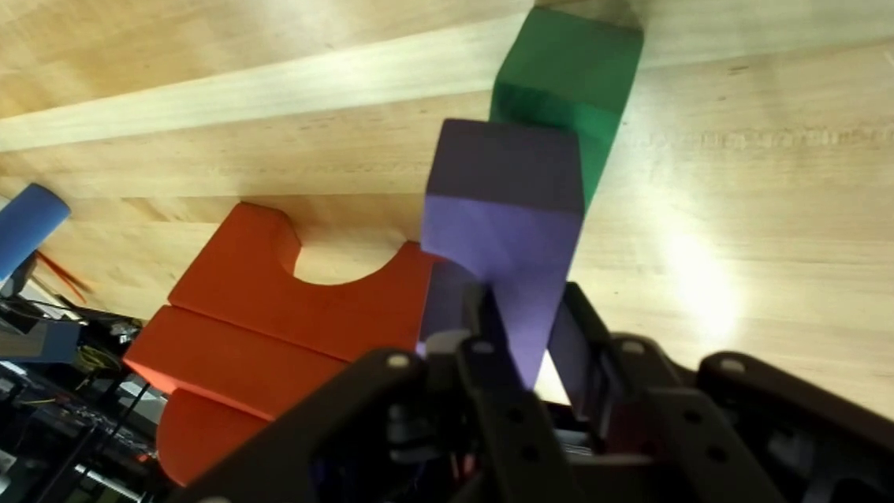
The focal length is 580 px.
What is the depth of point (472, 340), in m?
0.128
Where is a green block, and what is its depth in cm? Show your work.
Location: (571, 61)
Endpoints: (496, 78), (621, 121)
Span in pixels = √((621 − 496)² + (121 − 78)²) = 132 px
Real span ≈ 3.5 cm
Depth = focal length × real span / span in pixels = 580 × 3.5 / 132 = 15.4 cm
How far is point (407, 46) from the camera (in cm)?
20.9
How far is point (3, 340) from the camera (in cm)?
82.3
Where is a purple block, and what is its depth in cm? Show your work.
Location: (503, 202)
Endpoints: (421, 228), (570, 265)
Span in pixels = √((570 − 421)² + (265 − 228)²) = 154 px
Real span ≈ 3.8 cm
Depth = focal length × real span / span in pixels = 580 × 3.8 / 154 = 14.3 cm
